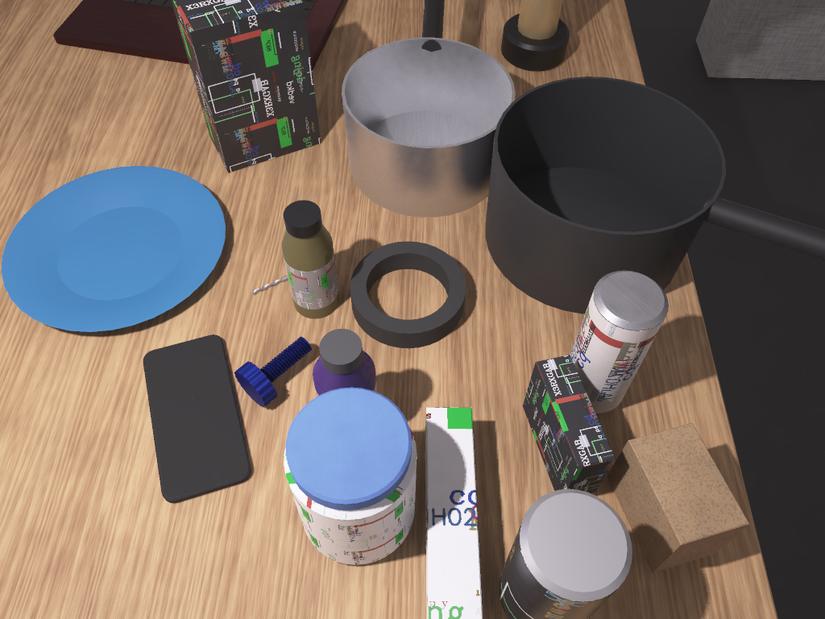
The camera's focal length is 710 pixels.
Report the depth value at the pot at (424, 111). (Unit: cm)
82 cm

How far is the can at (617, 334) located from the pot at (424, 111) (cm)?
42 cm

Which is farther from the spot the photo was taken from, the can at (617, 334) or the box at (251, 76)?
The box

How long would a straight line from the phone at (195, 419) to the box at (251, 76) be (cm)?
33 cm

Work out how far point (755, 384) is from the camera's viewpoint. (Unit: cm)
158 cm

Where along the depth axis is the phone at (195, 419), counting from the camera (cm)?
59 cm

quick q: point (234, 446) farther from cam than point (215, 119)? Reply YES or NO.
NO

Please identify which of point (690, 586) and point (49, 317) is nearest the camera.
Point (690, 586)

